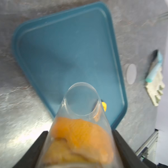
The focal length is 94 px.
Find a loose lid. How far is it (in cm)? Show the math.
Position in the image: (131, 74)
Endpoints: (130, 63), (130, 84)
Size in the image = 84 - 63 = 21 px
Physical size ~ 6.9 cm
Depth = focal length * physical size / size in the image = 94 * 6.9 / 21 = 30.9 cm
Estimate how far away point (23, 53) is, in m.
0.131
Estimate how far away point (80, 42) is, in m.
0.186
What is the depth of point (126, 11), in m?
0.274
